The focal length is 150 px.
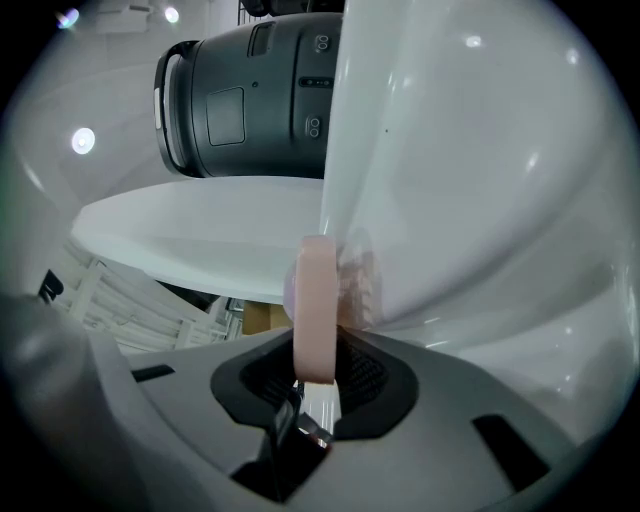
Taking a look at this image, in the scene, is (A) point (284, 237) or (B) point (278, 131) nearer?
(A) point (284, 237)

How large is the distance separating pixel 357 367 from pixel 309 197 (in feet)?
1.041

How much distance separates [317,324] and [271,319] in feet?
4.546

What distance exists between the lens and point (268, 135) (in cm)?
33.0

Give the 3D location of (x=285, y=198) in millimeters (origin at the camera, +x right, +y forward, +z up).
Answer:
(-73, 314, 126)

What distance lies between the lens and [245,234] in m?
0.248

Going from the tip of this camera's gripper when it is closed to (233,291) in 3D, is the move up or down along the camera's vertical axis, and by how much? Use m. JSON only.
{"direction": "down", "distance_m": 0.044}

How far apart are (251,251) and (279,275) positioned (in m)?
0.081

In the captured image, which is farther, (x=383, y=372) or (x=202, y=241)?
(x=202, y=241)

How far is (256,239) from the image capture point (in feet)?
0.798

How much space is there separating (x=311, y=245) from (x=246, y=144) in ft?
1.449

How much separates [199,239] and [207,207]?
0.100 meters

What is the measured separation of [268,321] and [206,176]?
1.226 m

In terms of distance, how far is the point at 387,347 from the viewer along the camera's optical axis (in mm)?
71

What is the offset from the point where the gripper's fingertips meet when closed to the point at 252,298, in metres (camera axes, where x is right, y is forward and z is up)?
(-0.176, 0.280, -0.065)

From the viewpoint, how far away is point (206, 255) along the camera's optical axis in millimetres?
257

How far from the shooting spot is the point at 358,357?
7.2 cm

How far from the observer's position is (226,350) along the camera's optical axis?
2.43 inches

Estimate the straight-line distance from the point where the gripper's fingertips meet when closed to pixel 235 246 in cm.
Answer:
20.1

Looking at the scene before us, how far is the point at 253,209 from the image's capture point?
287mm

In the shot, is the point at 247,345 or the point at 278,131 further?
the point at 278,131

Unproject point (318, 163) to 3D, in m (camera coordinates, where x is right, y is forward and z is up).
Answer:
(-0.001, 0.386, 0.261)

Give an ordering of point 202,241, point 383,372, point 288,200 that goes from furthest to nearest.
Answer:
point 288,200 > point 202,241 > point 383,372

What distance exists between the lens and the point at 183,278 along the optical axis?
1.127 feet

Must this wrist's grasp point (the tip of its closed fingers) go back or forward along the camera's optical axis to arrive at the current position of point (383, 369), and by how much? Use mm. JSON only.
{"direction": "back", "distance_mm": 52}

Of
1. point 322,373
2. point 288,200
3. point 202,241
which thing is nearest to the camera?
point 322,373

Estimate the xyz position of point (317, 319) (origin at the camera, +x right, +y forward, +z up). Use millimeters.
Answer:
(-1, 84, -37)
